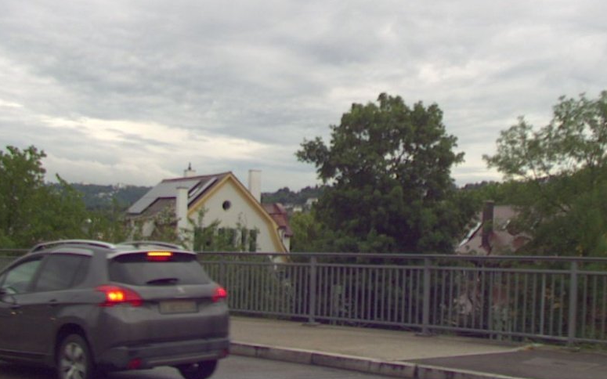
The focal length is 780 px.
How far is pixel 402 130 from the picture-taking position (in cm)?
3248

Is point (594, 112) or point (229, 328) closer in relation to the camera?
point (229, 328)

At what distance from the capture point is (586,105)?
1458 inches

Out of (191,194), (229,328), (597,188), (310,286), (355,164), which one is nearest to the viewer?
(229,328)

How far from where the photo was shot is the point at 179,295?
272 inches

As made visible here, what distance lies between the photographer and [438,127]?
35.3 metres

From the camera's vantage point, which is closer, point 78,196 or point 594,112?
point 594,112

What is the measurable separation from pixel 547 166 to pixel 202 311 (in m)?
31.9

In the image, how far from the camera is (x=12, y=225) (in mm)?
39031

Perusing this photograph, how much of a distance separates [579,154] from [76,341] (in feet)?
103

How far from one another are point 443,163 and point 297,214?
41.2 meters

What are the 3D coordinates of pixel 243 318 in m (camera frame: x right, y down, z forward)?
(-0.55, 1.17, 7.26)

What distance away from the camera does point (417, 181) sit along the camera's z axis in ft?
106

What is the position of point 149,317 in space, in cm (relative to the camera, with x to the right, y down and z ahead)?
(-135, 110, 688)

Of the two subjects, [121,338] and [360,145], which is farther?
[360,145]

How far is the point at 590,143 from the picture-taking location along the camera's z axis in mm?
36020

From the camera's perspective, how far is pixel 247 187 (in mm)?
49074

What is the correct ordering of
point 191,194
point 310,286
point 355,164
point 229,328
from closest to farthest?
point 229,328 < point 310,286 < point 355,164 < point 191,194

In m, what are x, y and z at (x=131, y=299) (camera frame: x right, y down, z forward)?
(-1.56, 0.97, 7.04)

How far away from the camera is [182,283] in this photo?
704 cm

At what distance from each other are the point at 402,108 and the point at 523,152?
8049 mm

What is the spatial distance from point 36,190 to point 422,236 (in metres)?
17.8

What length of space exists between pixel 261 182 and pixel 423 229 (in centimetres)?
1905
